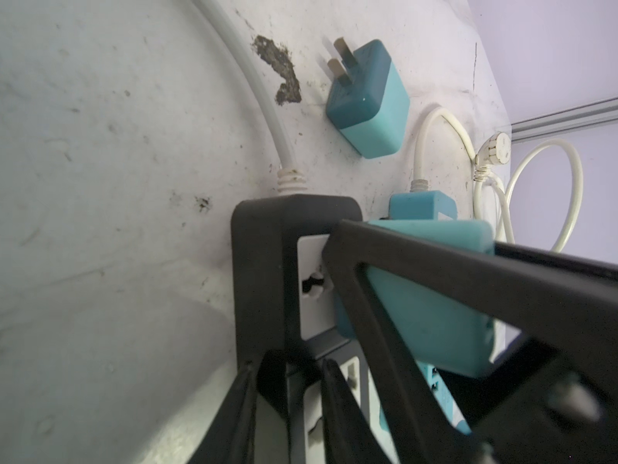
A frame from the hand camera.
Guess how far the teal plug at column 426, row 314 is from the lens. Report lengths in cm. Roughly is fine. 8 cm
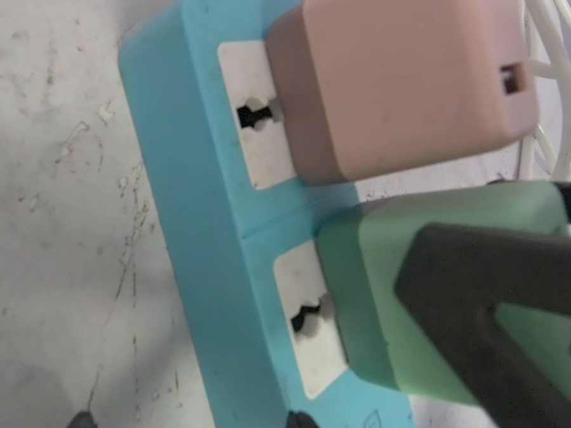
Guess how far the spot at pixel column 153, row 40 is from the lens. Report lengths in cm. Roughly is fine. 10 cm
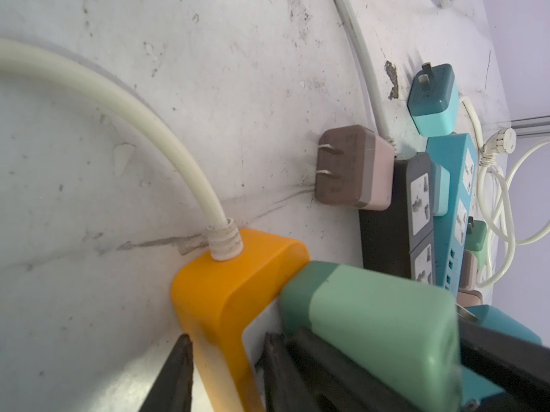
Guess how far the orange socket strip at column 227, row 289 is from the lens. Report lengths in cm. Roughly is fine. 9 cm
